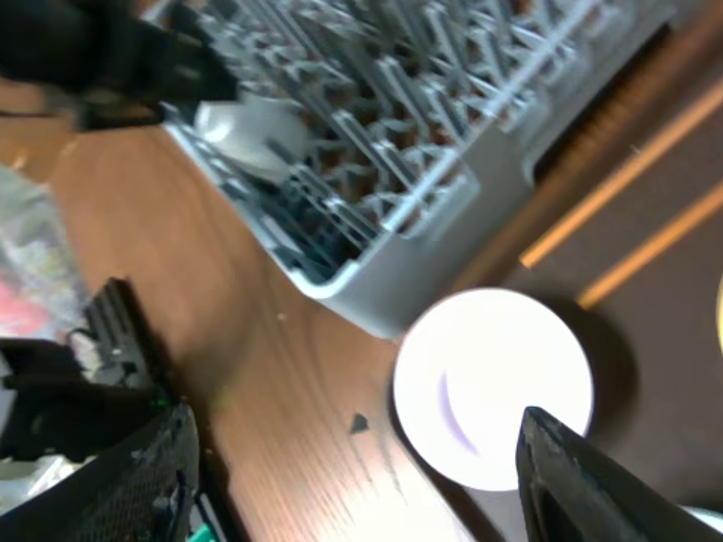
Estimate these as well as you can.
Operator: Along the viewing direction, how far away is the point at (625,432)? Reply in plain English.
Robot: 299 millimeters.
Operator: depth of the point at (556,184)
Reply in plain English.
Robot: Its depth is about 369 millimeters.
Operator: Of the two, the point at (231,294) and the point at (473,270), which is closest to the camera? Reply in plain English.
Robot: Closer: the point at (473,270)
Operator: please estimate depth for the point at (205,131)
Reply in plain English.
Robot: Maybe 440 millimeters.
Operator: What's the spatial distance between the point at (205,131) and the point at (518,173)? Reply in plain English.
Robot: About 275 millimeters.
